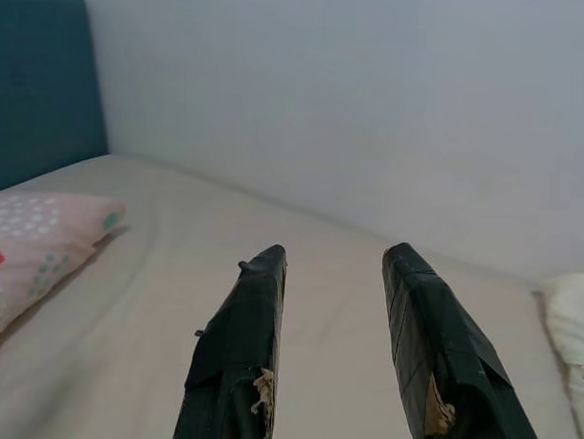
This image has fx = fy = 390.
Q1. Camera-to-surface at (414, 299) range, in centimetres?
A1. About 7.6 centimeters.

Q2. As seen in the photo, which lies farther from the camera: the surface at (106, 337) or the surface at (393, 273)?
A2. The surface at (106, 337).

Q3. How distant is the surface at (106, 337) from the surface at (129, 309), in centimetres?
A3. About 6.1 centimeters.

